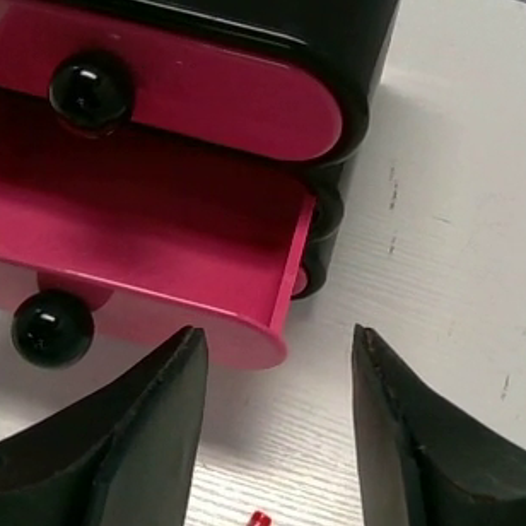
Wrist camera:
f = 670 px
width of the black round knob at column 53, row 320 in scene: 29 mm.
